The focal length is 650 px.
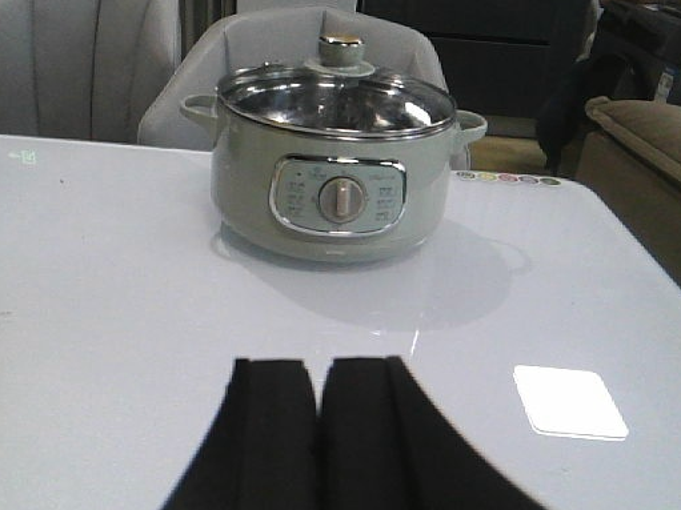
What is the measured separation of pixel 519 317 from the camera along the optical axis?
59.4 cm

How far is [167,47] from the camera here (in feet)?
4.425

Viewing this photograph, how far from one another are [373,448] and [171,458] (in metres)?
0.351

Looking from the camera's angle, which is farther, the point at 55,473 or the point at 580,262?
the point at 580,262

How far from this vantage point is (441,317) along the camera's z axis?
1.906 feet

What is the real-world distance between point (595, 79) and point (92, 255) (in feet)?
6.590

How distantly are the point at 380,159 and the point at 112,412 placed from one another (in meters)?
0.295

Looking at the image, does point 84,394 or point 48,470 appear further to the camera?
point 84,394

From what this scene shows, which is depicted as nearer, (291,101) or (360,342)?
(360,342)

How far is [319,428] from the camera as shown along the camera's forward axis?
0.100 m

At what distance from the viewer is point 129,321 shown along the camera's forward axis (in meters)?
0.530

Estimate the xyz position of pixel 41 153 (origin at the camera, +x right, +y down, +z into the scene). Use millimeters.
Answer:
(-376, -127, 810)

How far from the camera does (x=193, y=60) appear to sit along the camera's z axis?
0.968 m

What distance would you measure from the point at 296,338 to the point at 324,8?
671mm

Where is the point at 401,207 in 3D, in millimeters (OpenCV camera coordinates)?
(55, -44, 595)

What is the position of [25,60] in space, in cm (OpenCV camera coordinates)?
(-70.8, -43.8, 144.4)

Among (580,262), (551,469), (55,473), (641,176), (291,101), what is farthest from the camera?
(641,176)

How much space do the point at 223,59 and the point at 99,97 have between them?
0.622m

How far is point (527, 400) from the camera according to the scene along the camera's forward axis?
0.487 metres

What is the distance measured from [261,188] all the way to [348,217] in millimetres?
83

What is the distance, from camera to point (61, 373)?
0.470 m

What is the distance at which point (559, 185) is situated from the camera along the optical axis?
887 mm

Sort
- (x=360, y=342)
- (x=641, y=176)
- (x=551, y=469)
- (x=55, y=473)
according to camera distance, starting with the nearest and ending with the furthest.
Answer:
(x=55, y=473) → (x=551, y=469) → (x=360, y=342) → (x=641, y=176)
